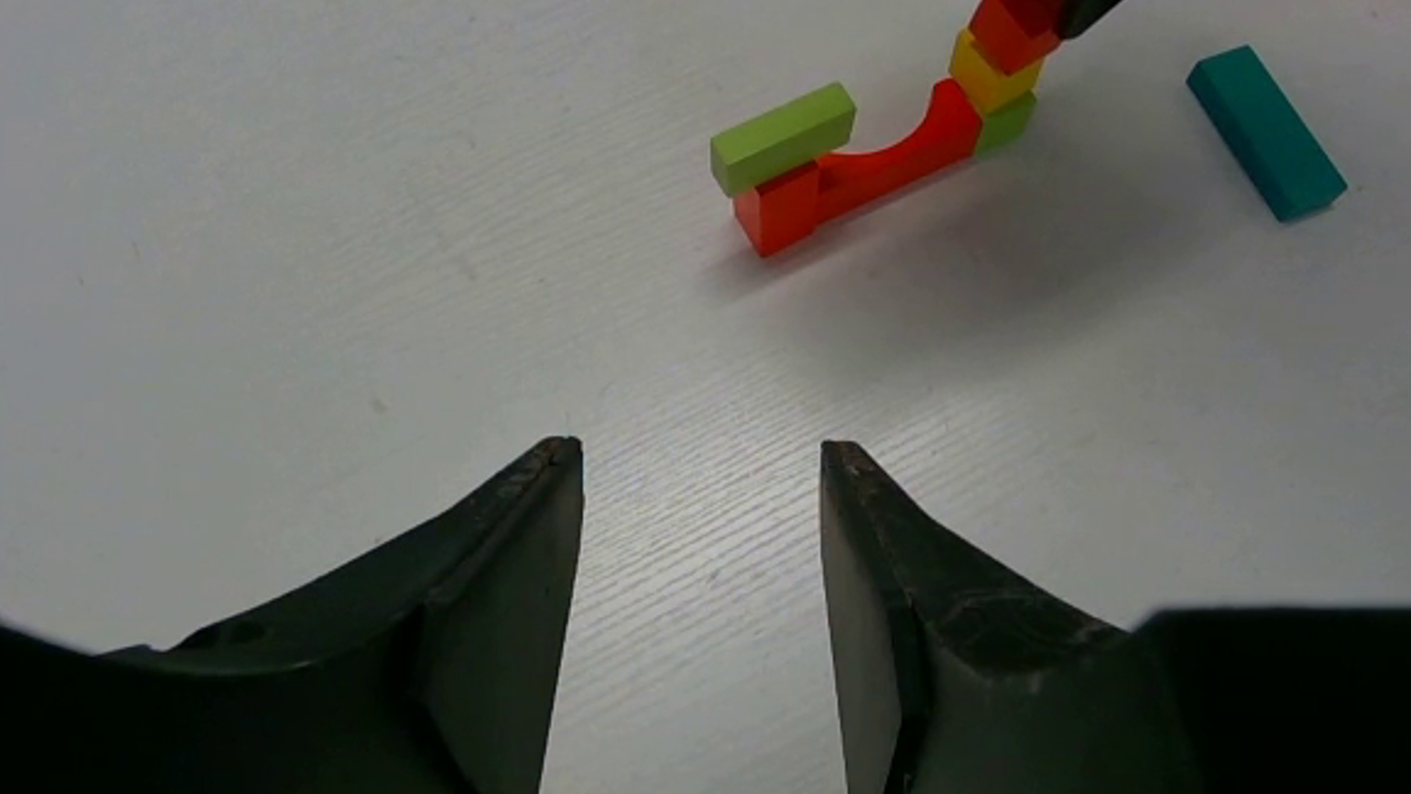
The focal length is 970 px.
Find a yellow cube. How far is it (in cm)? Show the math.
Pixel: (990, 91)
Edges: (950, 62), (1025, 92)
Apparent size = sqrt((1025 - 950)^2 + (92 - 62)^2) = 81 px
True size ≈ 3.1 cm
Distance = focal length * true size / apparent size = 970 * 3.1 / 81 = 37.1 cm
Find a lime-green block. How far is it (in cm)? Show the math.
Pixel: (753, 153)
Edges: (714, 170), (853, 108)
Apparent size = sqrt((853 - 714)^2 + (170 - 108)^2) = 152 px
True size ≈ 5.2 cm
Distance = focal length * true size / apparent size = 970 * 5.2 / 152 = 33.2 cm
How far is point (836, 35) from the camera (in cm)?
42.6
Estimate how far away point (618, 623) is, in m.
0.338
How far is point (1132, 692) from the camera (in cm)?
4.0
